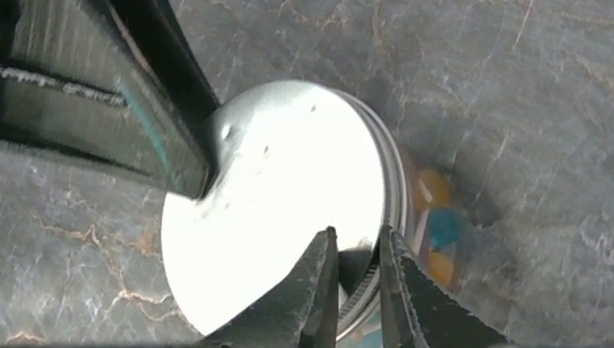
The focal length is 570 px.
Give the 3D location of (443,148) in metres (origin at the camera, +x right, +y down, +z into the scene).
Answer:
(0.053, -0.010, 0.216)

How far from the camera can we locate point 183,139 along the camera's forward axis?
0.178 meters

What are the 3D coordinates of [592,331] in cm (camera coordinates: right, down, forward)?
(9.0, 5.0, 17.0)

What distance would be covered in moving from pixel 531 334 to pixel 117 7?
182mm

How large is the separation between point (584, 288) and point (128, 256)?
22.0 cm

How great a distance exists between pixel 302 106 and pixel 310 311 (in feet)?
0.289

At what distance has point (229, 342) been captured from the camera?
0.259 ft

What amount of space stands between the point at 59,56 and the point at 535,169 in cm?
15.9

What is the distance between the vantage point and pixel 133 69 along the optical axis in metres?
0.174

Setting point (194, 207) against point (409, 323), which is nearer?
point (409, 323)

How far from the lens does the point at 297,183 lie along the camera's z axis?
0.538 ft

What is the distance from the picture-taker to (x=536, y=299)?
182 mm

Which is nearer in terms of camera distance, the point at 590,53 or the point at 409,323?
the point at 409,323

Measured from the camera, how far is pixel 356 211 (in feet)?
0.496

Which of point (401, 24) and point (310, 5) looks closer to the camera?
point (401, 24)

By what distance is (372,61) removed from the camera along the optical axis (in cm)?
24.6

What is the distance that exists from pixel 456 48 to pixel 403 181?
0.302 feet

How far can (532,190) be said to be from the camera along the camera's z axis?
0.192 meters

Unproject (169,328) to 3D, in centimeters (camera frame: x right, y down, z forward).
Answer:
(-6.3, 7.2, 27.2)

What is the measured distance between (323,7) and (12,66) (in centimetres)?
14.0

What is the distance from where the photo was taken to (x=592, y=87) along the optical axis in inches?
7.44

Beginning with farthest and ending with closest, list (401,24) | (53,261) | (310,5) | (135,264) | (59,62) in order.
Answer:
(53,261), (135,264), (310,5), (401,24), (59,62)

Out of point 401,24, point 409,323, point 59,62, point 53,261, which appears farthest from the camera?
point 53,261
